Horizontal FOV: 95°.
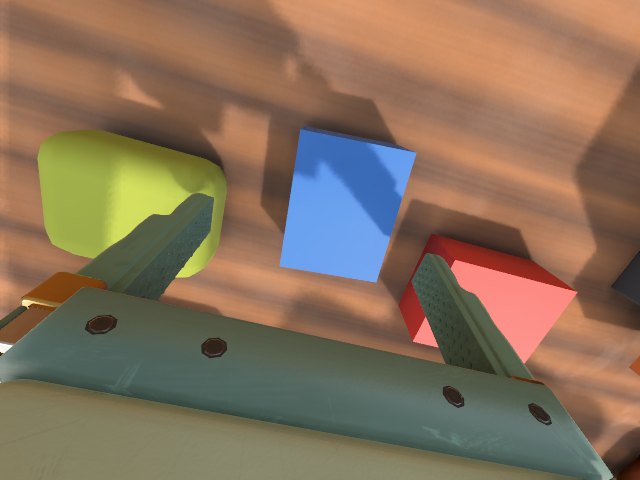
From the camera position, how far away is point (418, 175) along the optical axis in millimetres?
211

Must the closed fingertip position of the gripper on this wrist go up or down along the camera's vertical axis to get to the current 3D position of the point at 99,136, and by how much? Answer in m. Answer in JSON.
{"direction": "up", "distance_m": 0.061}

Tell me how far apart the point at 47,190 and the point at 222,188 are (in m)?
0.093

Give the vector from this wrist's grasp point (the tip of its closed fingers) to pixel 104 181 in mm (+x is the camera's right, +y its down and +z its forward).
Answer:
(-117, -33, 6)

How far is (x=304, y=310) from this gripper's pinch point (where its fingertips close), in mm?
124

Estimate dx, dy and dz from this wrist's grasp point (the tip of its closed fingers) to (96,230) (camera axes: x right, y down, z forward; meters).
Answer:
(-0.130, -0.007, 0.018)

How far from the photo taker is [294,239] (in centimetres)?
18.3

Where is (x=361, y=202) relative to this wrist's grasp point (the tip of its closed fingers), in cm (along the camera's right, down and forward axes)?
(2.5, -2.3, 2.0)

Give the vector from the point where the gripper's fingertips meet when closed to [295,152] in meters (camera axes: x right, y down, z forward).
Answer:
(-0.017, -0.062, 0.053)

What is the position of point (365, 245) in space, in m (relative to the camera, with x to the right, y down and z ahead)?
(0.029, 0.003, 0.184)

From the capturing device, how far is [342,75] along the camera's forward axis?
186mm

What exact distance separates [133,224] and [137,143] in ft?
0.167

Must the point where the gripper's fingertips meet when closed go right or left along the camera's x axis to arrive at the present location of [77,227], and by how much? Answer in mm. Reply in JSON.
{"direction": "left", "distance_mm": 141}

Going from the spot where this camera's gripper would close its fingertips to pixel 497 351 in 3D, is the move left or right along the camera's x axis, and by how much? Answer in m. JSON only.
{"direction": "right", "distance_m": 0.060}

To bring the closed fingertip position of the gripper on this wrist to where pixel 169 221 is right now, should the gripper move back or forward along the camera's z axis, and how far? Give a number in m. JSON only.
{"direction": "back", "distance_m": 0.042}

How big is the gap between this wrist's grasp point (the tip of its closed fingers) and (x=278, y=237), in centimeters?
8.5

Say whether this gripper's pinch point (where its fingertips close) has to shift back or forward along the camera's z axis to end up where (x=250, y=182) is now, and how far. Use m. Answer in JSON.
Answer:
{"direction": "forward", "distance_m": 0.061}

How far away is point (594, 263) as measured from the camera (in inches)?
9.40

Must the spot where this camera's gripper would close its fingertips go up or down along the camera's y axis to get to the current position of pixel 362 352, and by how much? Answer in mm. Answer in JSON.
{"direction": "down", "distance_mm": 24}

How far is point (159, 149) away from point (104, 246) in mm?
67
